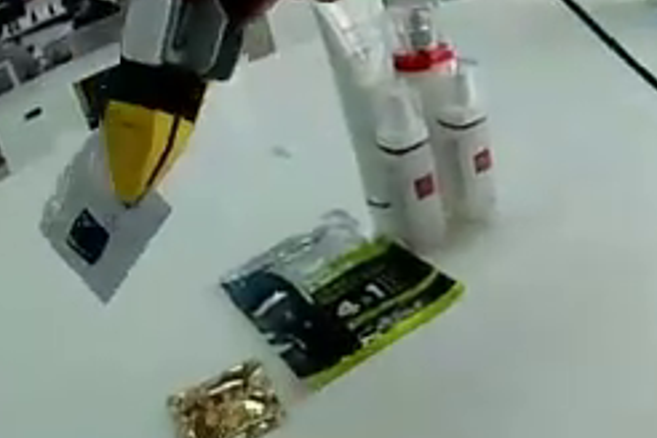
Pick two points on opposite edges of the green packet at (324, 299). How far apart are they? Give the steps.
Real size ≈ 11.5 cm
Endpoints: (265, 336), (406, 249)
Size in the image = √((406 − 265)² + (336 − 249)²) = 166 px
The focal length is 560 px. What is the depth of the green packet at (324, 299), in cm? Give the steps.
Depth = focal length × real size ÷ size in the image = 560 × 11.5 ÷ 166 = 38.8 cm
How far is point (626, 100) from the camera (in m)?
0.57
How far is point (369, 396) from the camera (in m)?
0.30
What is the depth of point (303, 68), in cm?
96.1
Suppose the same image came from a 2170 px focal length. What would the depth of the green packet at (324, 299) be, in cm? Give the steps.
Depth = focal length × real size ÷ size in the image = 2170 × 11.5 ÷ 166 = 150.3 cm
